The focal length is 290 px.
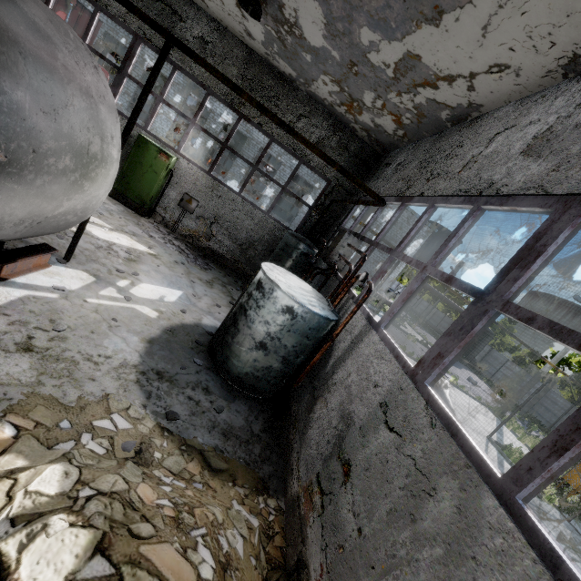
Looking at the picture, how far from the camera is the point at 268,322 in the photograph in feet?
17.7

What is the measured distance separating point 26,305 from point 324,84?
9.22 meters

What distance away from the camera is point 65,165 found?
3775 millimetres

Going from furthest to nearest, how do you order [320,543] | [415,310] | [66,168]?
1. [415,310]
2. [66,168]
3. [320,543]

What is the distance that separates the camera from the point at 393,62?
5.88m

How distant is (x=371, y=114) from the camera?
8.57 m

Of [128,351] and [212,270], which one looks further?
[212,270]

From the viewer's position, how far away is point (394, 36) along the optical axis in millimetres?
5253

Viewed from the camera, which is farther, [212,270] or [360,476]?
[212,270]

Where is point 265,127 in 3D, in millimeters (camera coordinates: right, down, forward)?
(-908, -5918, 10546)

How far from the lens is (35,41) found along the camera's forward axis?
3187 mm

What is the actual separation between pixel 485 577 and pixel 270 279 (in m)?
4.40

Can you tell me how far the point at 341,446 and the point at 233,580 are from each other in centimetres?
176

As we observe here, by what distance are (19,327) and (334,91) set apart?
9489 millimetres

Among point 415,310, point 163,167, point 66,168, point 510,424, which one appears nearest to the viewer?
point 66,168

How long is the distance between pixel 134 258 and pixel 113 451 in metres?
5.55

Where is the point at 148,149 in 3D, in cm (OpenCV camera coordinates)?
(-496, -493, 1020)

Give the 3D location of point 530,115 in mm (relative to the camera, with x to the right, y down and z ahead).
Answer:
(3483, -2546, 4230)

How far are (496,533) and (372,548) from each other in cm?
119

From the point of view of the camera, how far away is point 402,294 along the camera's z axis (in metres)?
4.59

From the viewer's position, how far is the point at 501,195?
12.6ft

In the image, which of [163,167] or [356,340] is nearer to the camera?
[356,340]

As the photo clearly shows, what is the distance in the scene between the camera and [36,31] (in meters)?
3.26
